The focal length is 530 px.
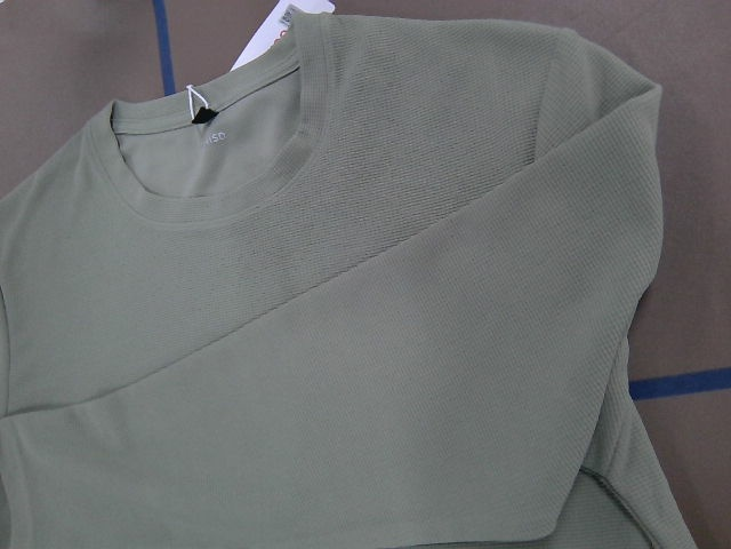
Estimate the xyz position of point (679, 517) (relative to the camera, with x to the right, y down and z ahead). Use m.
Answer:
(0.147, 0.115, 0.247)

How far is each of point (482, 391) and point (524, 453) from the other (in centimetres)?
3.7

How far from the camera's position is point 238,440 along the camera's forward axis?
344 millimetres

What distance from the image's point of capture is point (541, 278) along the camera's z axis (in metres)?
0.287

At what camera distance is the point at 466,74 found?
31.3cm

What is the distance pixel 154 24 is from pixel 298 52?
5.23 inches

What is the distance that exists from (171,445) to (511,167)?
287mm

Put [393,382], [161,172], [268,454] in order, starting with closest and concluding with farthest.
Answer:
[393,382]
[268,454]
[161,172]

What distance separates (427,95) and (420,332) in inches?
5.61

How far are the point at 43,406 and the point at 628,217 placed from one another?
0.433 meters

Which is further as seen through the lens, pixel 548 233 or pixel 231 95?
pixel 231 95

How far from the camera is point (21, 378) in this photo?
16.63 inches

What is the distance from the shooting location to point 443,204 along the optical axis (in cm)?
31.0

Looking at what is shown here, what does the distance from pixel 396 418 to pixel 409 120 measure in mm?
178

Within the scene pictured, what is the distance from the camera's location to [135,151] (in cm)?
39.9

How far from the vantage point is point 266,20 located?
36.7 cm

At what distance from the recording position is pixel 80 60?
16.80 inches

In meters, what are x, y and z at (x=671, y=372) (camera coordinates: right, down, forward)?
(0.151, 0.049, 0.262)

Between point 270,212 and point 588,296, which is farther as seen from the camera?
point 270,212

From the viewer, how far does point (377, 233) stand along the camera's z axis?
322mm

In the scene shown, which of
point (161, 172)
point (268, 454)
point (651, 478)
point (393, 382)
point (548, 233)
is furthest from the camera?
point (161, 172)

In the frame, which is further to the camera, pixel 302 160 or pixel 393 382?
pixel 302 160

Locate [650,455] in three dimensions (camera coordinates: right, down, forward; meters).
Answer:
(0.135, 0.087, 0.252)
